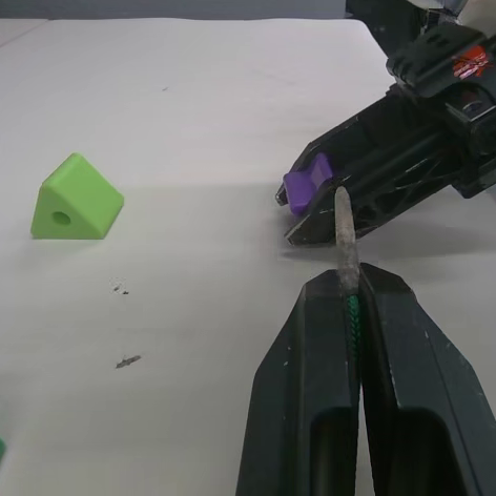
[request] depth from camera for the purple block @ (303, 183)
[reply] About 18.5 centimetres
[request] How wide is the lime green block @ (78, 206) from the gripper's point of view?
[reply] About 3.7 centimetres
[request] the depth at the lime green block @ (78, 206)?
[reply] About 17.7 centimetres
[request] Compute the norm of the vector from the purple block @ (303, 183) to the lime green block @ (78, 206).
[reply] About 9.8 centimetres
